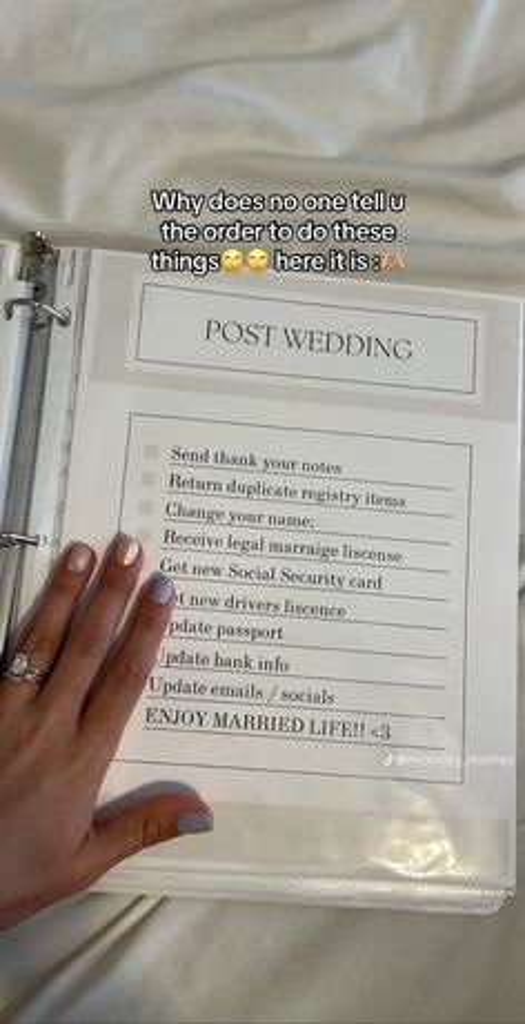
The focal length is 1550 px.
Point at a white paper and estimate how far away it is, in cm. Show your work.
Location: (365, 526)
Endpoints: (228, 281), (401, 811)
Size in the image = √((401 − 228)² + (811 − 281)²) = 558 px
Physical size ≈ 25.8 cm
Distance = focal length × physical size ÷ size in the image = 1550 × 25.8 ÷ 558 = 71.7 cm
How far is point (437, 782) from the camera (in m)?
0.706
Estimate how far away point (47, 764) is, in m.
0.673
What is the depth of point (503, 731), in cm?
71.3
